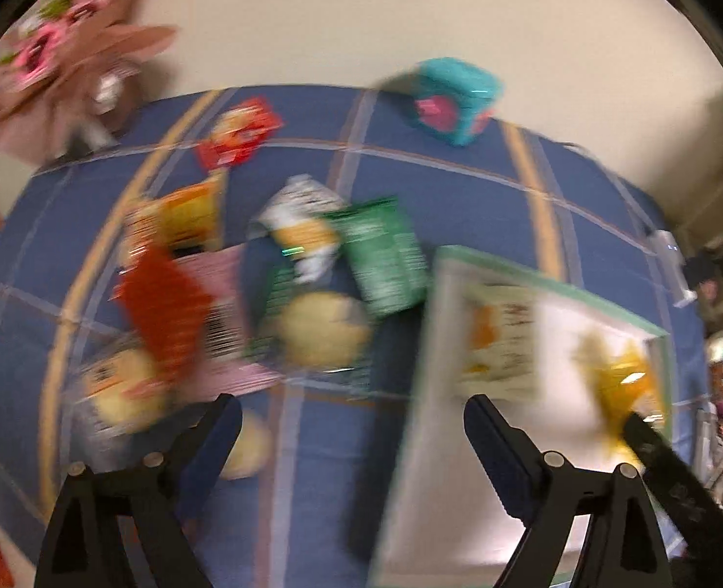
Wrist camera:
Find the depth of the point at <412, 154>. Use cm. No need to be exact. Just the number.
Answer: 29
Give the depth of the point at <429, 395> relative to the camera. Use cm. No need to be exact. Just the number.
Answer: 19
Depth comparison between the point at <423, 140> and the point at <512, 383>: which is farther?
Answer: point at <423, 140>
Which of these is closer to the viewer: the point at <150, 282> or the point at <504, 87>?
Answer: point at <150, 282>
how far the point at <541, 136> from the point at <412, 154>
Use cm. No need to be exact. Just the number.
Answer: 26
